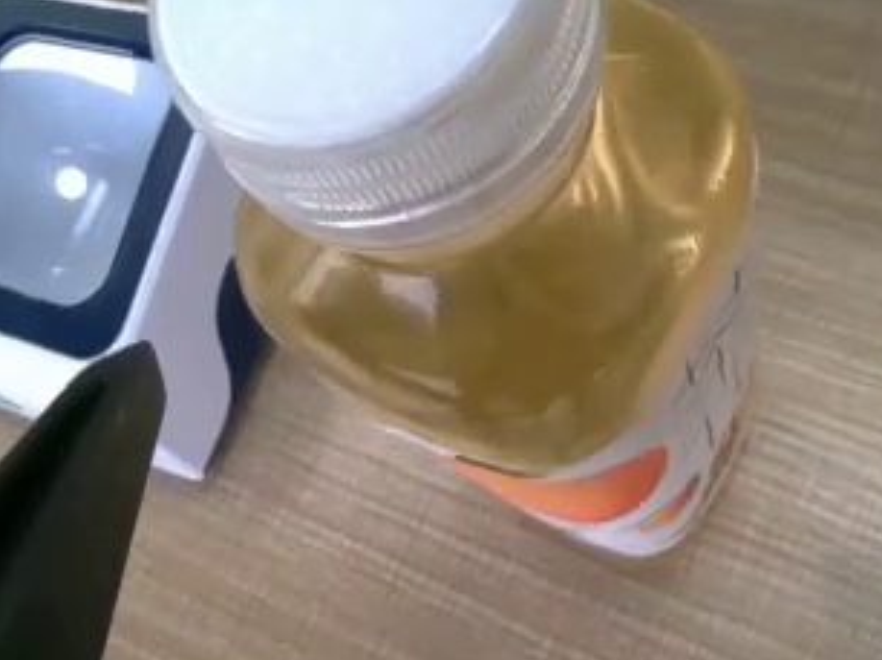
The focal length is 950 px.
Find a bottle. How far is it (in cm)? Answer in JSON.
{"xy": [471, 119], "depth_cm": 7.3}
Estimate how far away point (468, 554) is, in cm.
24.6
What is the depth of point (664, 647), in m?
0.226
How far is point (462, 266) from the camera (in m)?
0.097
